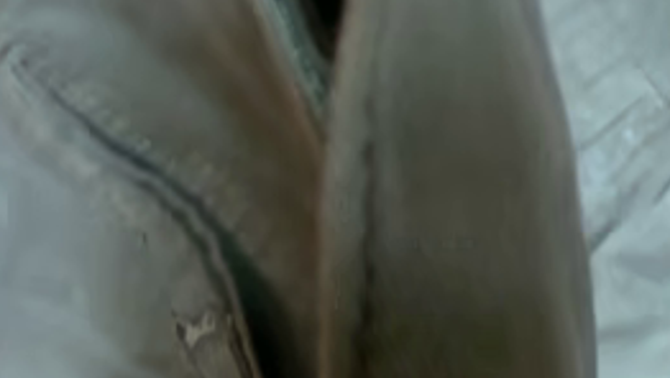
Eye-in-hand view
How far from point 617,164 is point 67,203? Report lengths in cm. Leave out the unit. 17.6
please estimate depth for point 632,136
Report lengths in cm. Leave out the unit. 27.1
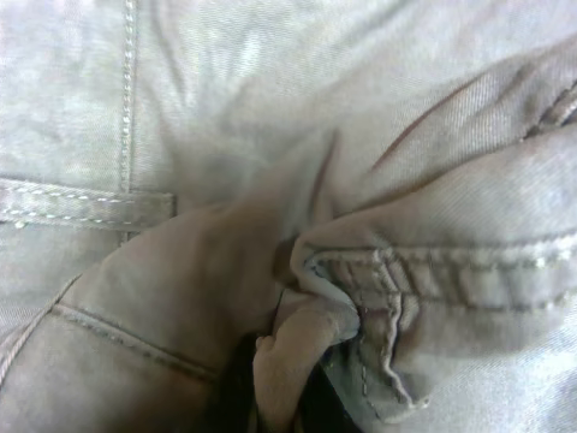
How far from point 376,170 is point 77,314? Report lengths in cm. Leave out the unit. 8.6
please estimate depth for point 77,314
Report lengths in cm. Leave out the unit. 9.4
